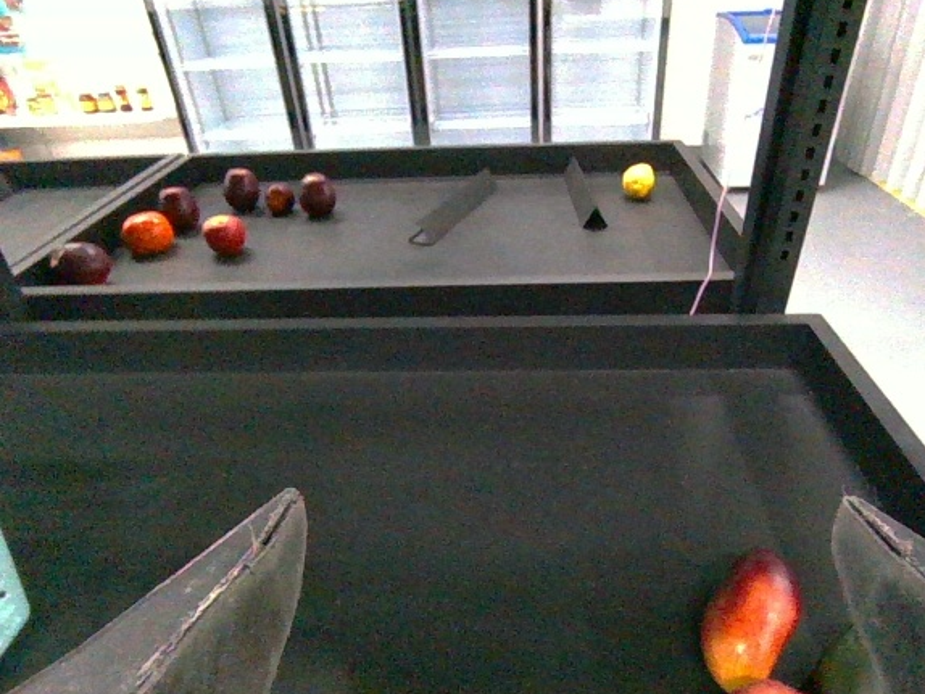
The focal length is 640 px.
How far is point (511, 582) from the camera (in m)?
0.574
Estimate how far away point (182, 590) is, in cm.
7.6
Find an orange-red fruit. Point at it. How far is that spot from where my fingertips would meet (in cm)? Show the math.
Where the fingertips would meet: pixel (566, 517), depth ~ 10.0 cm
Orange-red fruit: pixel (753, 614), depth ~ 47.6 cm
Ahead = object depth - fingertip depth = 47.6 - 10.0 = 37.6 cm
Right of the fingertips ~ 16.9 cm
Down from the fingertips ~ 15.7 cm
Distance = sqrt(ahead**2 + right**2 + down**2) = sqrt(37.6**2 + 16.9**2 + 15.7**2) = 44.1 cm
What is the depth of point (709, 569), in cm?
58.0
